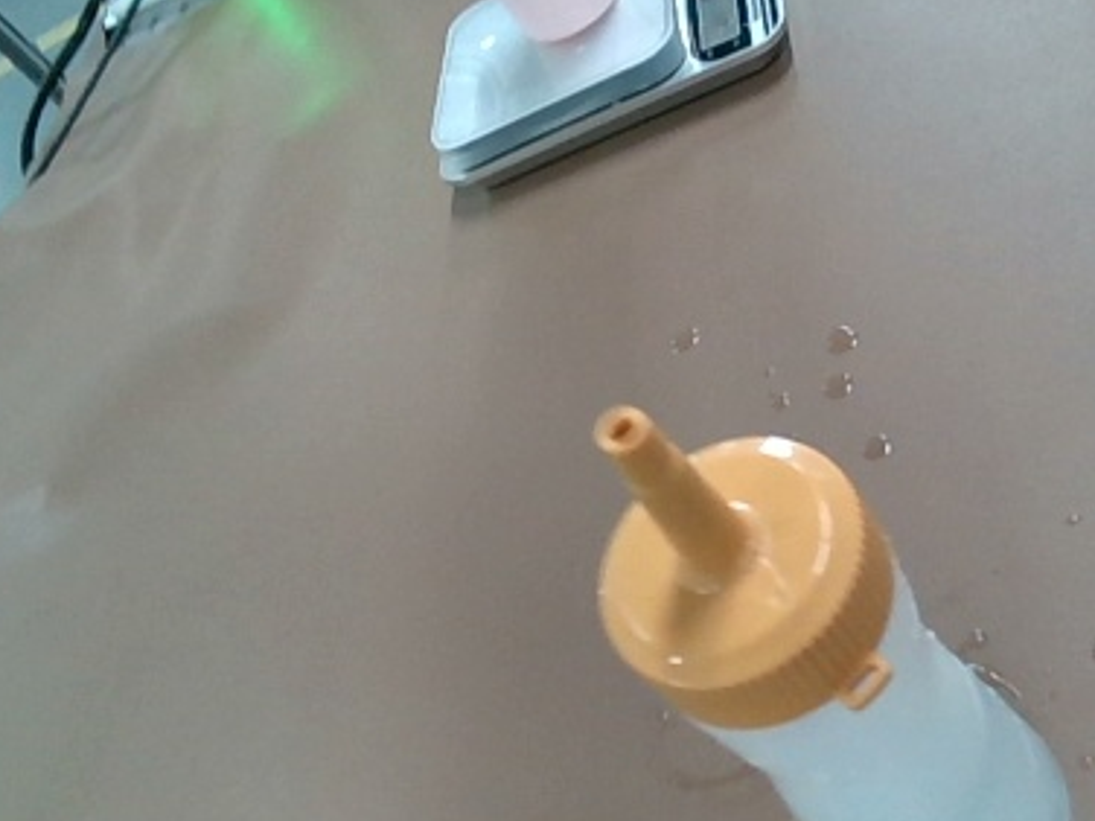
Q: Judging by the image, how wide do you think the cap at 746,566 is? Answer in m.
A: Approximately 0.054 m
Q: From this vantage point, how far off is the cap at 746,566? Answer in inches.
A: Approximately 7.9 in
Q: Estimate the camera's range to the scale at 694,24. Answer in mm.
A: Approximately 586 mm
